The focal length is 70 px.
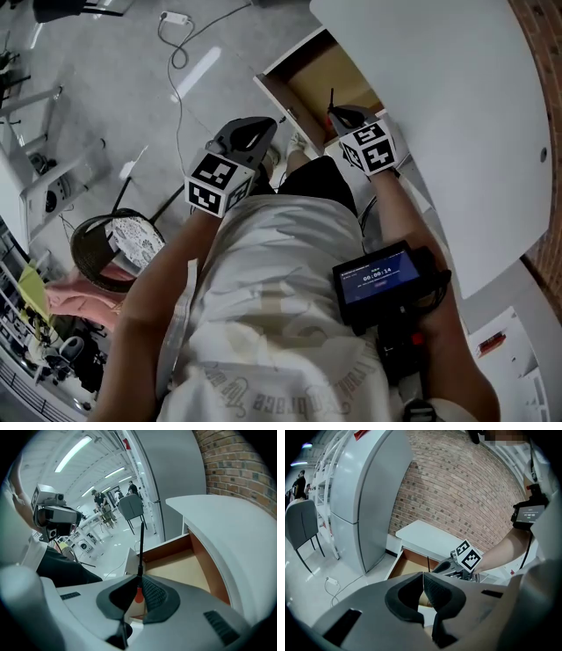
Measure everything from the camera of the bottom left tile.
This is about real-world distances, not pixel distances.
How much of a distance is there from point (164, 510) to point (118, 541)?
1319 millimetres

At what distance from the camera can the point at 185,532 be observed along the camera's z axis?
0.809ft

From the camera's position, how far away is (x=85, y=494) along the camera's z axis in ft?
10.332

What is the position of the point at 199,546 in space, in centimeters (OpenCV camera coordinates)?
(21.3, 1.7, 18.2)

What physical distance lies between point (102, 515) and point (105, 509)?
0.468 m

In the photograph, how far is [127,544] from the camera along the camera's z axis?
140.8 centimetres

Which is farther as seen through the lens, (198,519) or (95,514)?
(95,514)

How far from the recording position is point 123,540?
1.545m

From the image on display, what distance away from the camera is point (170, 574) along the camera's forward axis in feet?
0.887

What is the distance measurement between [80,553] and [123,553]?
75.41 inches

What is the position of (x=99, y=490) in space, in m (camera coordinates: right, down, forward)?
(-2.774, -3.607, 3.452)

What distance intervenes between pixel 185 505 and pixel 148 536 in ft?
4.024

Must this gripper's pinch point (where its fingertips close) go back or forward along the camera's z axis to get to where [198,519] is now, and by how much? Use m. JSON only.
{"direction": "back", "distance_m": 0.026}

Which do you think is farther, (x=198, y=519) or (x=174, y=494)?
(x=174, y=494)

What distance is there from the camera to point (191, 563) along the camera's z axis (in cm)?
24.2

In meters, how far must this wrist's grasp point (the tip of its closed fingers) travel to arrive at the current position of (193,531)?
0.237

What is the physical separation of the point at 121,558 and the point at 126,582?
1148 mm

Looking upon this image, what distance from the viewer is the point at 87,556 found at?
1575 mm

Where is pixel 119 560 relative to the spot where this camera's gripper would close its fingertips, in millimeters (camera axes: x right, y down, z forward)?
(-353, 295, 1034)

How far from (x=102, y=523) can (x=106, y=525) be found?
125.1 centimetres

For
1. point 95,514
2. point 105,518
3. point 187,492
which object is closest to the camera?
point 187,492

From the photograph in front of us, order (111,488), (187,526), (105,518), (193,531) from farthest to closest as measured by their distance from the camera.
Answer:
(111,488) > (105,518) > (187,526) > (193,531)

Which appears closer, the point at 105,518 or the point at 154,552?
the point at 154,552

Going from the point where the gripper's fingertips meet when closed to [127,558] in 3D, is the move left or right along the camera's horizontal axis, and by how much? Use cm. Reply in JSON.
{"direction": "left", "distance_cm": 4.5}

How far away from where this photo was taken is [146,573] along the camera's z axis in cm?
34.7

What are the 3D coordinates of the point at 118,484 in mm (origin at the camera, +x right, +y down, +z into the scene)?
(-1380, -3827, 3445)

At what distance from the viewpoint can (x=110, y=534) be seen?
73.36 inches
